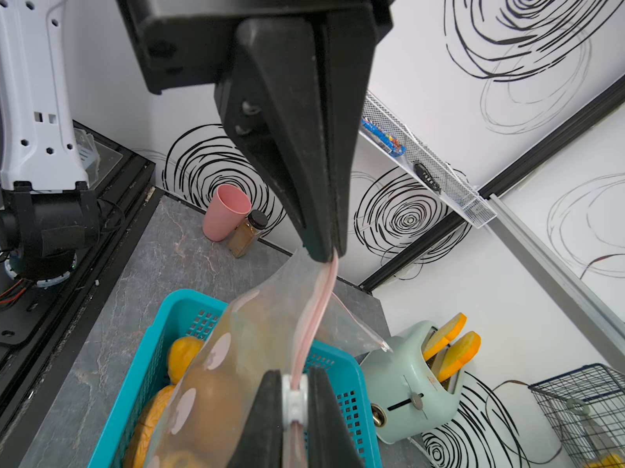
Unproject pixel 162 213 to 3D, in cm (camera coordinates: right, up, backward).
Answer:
(-31.2, 4.0, -51.9)

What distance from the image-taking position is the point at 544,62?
1.788 ft

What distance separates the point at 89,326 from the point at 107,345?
0.117 ft

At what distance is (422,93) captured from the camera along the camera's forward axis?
55.5 centimetres

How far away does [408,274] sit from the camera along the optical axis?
0.860 metres

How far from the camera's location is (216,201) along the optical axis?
508 millimetres

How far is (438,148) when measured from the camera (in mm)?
636

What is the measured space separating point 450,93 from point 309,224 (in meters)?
0.604

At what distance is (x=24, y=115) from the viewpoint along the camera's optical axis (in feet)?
0.747

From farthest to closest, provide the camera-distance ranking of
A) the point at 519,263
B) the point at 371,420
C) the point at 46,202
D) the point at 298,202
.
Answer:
the point at 519,263, the point at 371,420, the point at 46,202, the point at 298,202

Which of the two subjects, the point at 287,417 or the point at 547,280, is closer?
the point at 287,417

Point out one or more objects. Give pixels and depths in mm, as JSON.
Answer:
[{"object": "pink zip strip", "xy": [317, 308], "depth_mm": 96}, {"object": "white slider", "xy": [293, 404], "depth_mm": 80}]

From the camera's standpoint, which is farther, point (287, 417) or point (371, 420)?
point (371, 420)

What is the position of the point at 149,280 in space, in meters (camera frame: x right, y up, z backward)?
(-0.276, -0.074, -0.422)

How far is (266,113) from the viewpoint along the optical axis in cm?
8.1

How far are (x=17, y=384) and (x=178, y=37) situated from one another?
409 mm

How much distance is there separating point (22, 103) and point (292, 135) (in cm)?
31.5

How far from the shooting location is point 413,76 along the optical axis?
53.2 centimetres
